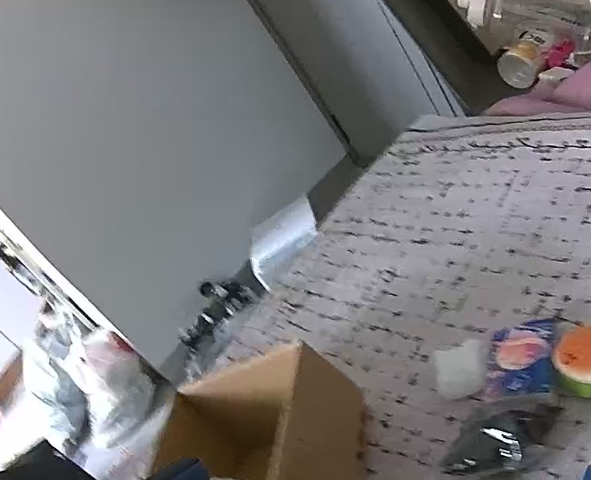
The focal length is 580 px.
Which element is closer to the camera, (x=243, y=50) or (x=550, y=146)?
(x=550, y=146)

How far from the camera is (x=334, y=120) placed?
181.7cm

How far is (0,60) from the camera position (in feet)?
4.151

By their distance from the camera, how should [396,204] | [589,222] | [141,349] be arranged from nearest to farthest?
[589,222]
[396,204]
[141,349]

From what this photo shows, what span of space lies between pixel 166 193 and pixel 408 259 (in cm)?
109.2

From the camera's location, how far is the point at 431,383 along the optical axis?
0.447 m

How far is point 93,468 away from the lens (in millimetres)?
1502

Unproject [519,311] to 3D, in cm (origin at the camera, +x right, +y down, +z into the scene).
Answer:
(18.0, 5.6, 44.2)

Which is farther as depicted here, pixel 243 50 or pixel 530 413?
pixel 243 50

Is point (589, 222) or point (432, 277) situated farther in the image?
point (432, 277)

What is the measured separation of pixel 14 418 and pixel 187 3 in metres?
1.712

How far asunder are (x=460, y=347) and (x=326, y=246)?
0.289m

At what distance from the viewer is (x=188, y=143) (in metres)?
1.579

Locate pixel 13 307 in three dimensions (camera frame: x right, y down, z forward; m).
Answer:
(-1.282, 0.258, 2.394)

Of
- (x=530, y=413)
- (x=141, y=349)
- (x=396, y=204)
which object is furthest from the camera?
(x=141, y=349)

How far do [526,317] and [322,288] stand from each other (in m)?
0.252

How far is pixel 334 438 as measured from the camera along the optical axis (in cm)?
39.0

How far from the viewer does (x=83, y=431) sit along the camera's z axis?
1644 mm

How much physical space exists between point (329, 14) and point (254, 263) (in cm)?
68.9

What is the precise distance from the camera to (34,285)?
5.391ft

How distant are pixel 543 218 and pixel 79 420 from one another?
155.0 centimetres

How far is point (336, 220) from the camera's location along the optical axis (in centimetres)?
71.5

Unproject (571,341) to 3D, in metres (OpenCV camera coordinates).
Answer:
(0.185, 0.066, 0.357)
